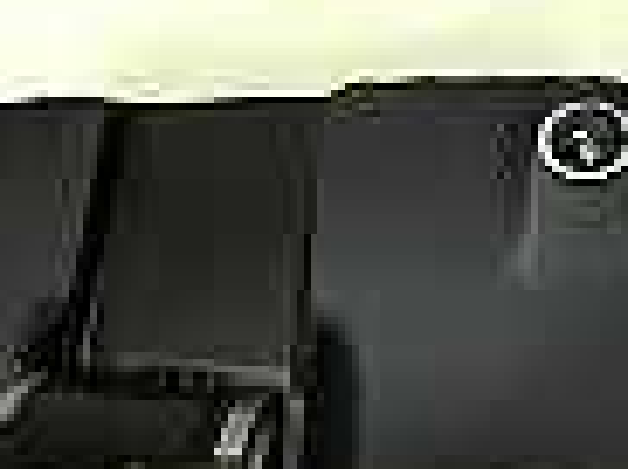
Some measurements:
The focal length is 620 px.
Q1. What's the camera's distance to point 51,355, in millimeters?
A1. 458 millimeters

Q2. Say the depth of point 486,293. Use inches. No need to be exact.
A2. 17 inches

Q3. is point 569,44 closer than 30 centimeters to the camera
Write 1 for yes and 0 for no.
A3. 0

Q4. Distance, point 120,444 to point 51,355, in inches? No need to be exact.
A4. 6 inches

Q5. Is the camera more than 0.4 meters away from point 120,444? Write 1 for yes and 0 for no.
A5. 0

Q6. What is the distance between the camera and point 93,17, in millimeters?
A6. 864 millimeters

